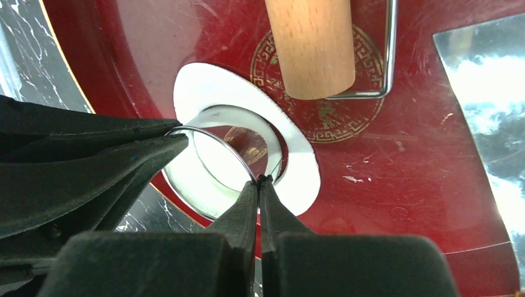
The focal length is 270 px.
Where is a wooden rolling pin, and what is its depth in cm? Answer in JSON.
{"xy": [311, 23], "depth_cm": 9.2}
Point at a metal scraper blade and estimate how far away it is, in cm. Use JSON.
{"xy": [481, 47], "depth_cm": 10.0}
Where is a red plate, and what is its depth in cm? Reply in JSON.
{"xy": [405, 185], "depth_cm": 15.2}
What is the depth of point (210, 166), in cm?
18.1
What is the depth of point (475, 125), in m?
0.11
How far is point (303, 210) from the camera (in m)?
0.19
